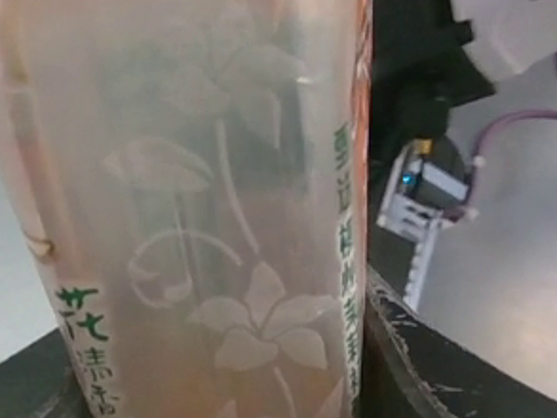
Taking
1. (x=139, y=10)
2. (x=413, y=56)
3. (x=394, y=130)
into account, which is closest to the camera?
(x=139, y=10)

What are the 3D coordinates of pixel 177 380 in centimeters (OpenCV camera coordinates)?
(-1.2, 2.0, 8.7)

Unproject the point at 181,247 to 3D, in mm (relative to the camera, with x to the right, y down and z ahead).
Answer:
(-10, 4, 79)

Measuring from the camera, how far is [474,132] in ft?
1.96

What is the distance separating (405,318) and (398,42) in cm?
33.6

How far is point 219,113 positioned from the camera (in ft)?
0.24

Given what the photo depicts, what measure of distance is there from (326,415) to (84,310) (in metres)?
0.03

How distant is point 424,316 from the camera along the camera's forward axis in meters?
0.51

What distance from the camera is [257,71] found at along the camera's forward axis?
0.07 meters

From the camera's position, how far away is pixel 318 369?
0.297 feet

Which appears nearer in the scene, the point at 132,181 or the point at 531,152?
the point at 132,181

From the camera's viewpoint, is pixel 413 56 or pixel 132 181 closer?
pixel 132 181

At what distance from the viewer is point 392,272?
51.3 centimetres

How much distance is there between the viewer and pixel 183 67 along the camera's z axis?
0.228 feet

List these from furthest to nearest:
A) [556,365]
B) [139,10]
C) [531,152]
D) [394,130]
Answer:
[531,152] > [556,365] > [394,130] > [139,10]

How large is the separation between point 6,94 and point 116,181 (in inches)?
0.53

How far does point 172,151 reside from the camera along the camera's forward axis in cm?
7.3

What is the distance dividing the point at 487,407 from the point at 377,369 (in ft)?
0.07

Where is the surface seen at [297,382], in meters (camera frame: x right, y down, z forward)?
(0.002, 0.021, 0.090)

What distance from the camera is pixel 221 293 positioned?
0.08 meters

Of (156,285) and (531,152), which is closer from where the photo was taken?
(156,285)

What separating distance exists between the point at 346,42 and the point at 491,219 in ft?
1.70

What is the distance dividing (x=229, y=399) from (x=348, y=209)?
0.03m
